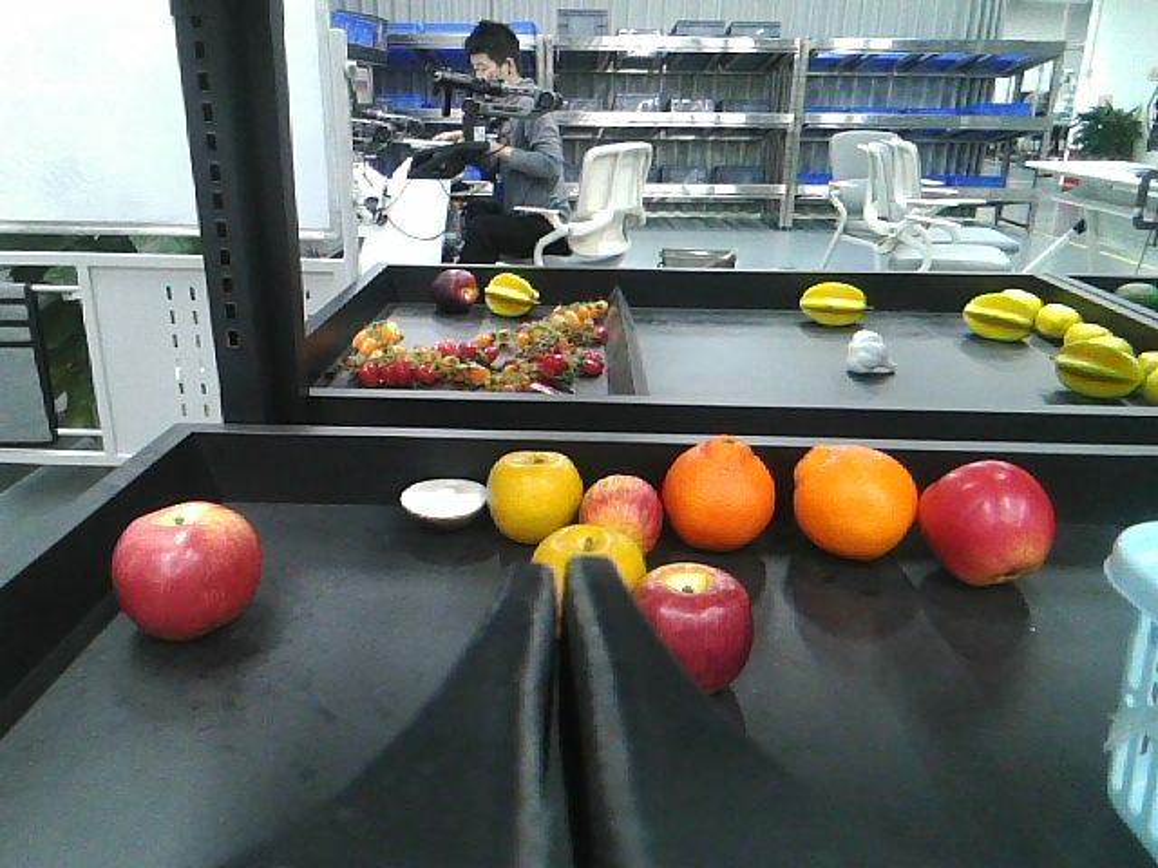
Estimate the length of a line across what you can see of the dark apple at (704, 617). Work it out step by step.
Real size ≈ 8.0 cm
Opposite edges: (661, 566), (744, 664)
Size in pixels = √((744 - 661)² + (664 - 566)²) = 128 px
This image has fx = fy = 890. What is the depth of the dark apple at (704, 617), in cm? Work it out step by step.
Depth = focal length × real size / size in pixels = 890 × 8.0 / 128 = 55.6 cm
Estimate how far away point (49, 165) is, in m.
1.62
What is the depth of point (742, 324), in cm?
153.3
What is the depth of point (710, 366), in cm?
130.0
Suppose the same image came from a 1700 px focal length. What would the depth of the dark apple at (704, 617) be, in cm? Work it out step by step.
Depth = focal length × real size / size in pixels = 1700 × 8.0 / 128 = 106.2 cm
